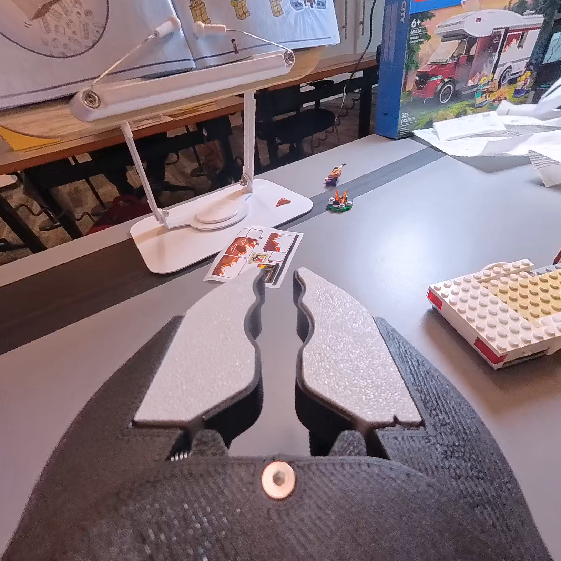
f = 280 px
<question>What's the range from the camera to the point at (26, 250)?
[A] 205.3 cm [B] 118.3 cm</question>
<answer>[A]</answer>
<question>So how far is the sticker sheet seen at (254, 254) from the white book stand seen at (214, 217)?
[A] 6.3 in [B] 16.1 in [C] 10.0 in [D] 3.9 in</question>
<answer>[D]</answer>
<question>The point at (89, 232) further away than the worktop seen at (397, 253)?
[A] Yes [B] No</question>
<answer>[A]</answer>
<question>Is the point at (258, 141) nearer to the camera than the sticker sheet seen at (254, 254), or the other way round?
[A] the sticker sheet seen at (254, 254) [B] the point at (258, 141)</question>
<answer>[A]</answer>
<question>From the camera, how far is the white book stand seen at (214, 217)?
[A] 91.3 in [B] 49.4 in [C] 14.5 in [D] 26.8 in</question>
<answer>[C]</answer>
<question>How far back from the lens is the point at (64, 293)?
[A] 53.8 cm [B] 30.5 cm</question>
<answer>[B]</answer>
